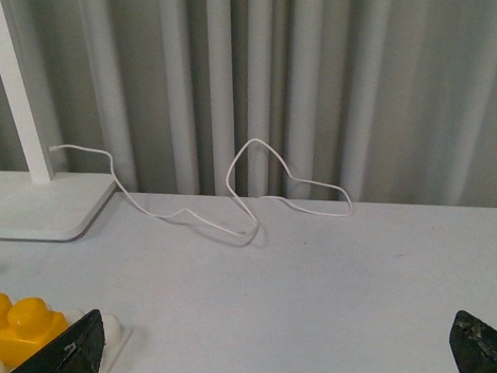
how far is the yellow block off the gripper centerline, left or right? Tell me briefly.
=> Approximately 6.7 inches to the left.
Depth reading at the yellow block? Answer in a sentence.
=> It's roughly 11.8 inches from the lens.
